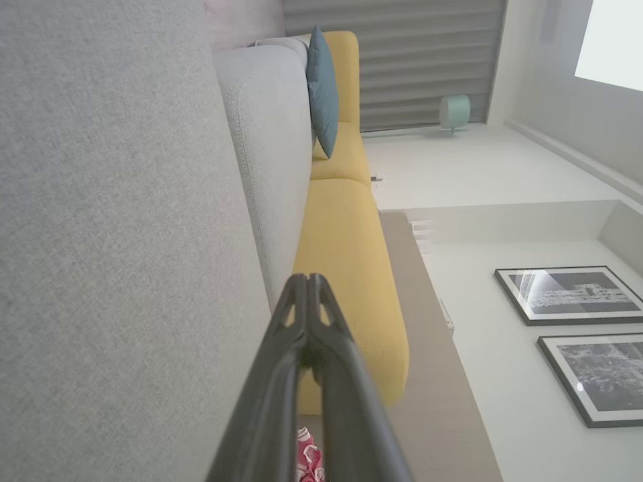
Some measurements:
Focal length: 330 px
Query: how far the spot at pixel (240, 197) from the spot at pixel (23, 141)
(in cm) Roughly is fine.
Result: About 29 centimetres.
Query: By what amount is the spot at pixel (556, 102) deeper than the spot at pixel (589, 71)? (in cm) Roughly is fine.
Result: About 41 centimetres.
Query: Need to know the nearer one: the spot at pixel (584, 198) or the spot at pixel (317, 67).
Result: The spot at pixel (317, 67).
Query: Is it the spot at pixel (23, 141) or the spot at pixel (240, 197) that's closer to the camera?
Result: The spot at pixel (23, 141).
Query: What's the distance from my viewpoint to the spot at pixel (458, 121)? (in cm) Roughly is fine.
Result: About 315 centimetres.
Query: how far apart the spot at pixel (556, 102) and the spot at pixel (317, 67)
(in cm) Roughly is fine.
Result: About 250 centimetres.
